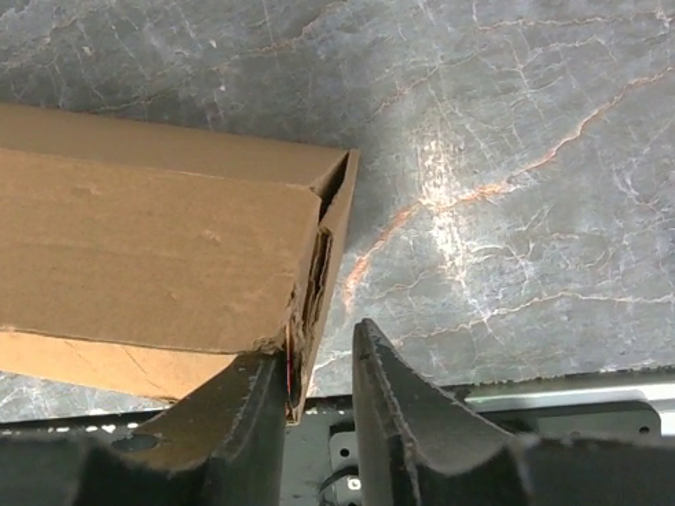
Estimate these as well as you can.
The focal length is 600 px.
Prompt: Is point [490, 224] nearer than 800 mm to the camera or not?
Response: Yes

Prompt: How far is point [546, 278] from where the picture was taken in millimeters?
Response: 345 mm from the camera.

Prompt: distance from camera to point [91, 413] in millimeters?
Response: Roughly 389 mm.

